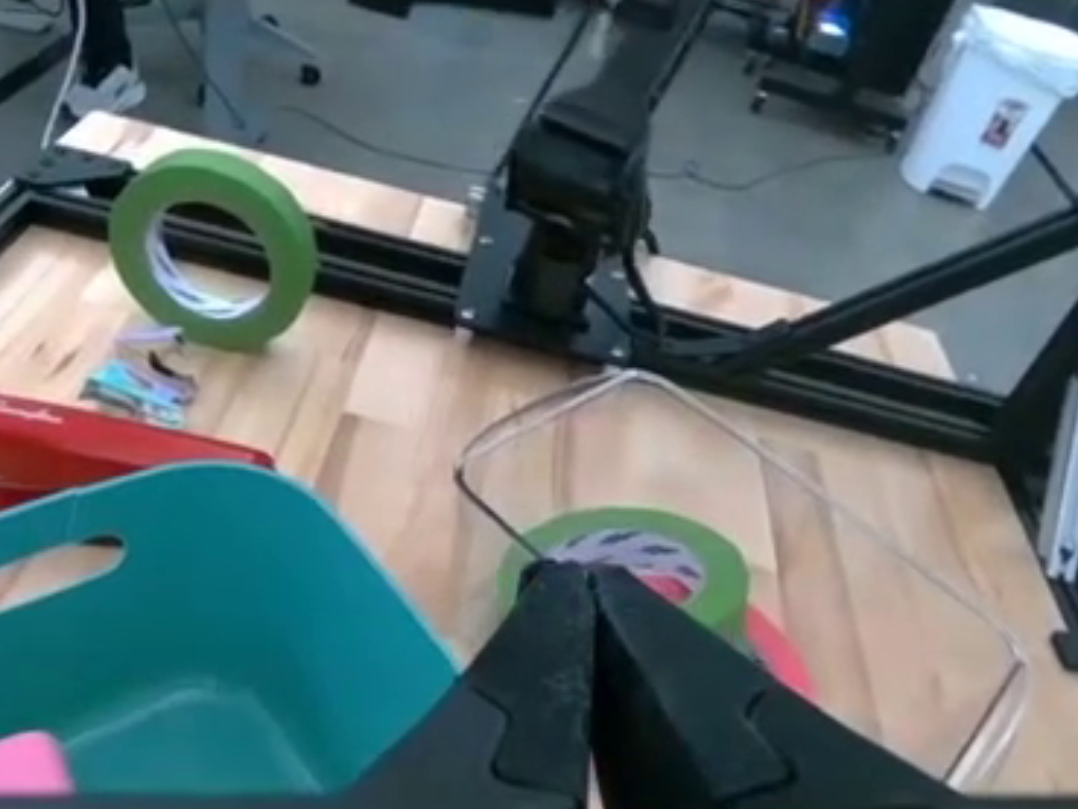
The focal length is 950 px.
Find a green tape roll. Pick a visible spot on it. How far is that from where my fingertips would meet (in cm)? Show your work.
Where the fingertips would meet: at (592, 615), depth ≈ 11.0 cm
Green tape roll: at (194, 176), depth ≈ 53.1 cm
Ahead = object depth − fingertip depth = 53.1 − 11.0 = 42.1 cm
Right of the fingertips ≈ -18.5 cm
Down from the fingertips ≈ -17.3 cm
Total distance = √(ahead² + right² + down²) = √(42.1² + (-18.5)² + (-17.3)²) = 49.1 cm
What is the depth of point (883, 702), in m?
0.511
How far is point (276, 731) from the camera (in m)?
0.409
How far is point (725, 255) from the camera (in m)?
2.799
